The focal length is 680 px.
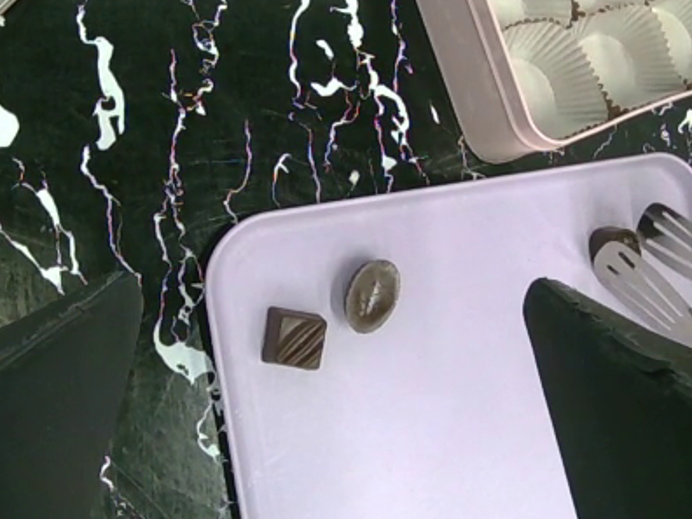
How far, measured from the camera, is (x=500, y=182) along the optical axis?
1.213 feet

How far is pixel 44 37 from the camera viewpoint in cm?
29.9

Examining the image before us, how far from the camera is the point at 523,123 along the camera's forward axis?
325 millimetres

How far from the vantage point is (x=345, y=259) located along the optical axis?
1.126ft

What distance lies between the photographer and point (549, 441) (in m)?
0.384

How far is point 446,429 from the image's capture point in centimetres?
36.1

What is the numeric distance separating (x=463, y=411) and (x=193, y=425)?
14.0cm

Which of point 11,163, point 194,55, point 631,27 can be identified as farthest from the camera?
point 631,27

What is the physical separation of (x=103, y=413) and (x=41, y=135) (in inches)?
8.22

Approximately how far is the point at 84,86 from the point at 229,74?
68 millimetres

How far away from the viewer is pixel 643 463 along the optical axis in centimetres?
9.7

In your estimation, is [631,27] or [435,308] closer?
[435,308]

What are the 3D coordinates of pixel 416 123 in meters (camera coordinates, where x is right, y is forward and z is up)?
(0.038, 0.362, 0.073)

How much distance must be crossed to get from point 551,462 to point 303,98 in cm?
23.9

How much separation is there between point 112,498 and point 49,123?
6.65 inches

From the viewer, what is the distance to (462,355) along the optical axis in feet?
1.199

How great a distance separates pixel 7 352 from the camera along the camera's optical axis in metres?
0.096

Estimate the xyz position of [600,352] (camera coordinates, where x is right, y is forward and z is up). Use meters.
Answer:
(0.041, 0.111, -0.015)

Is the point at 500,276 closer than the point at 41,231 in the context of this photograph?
No

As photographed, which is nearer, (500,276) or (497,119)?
(497,119)

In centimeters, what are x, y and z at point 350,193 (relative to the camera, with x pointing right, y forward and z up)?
(0.2, 34.8, 3.4)

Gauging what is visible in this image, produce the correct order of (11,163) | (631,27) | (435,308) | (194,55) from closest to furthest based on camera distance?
(11,163), (194,55), (435,308), (631,27)

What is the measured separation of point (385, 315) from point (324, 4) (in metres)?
0.163
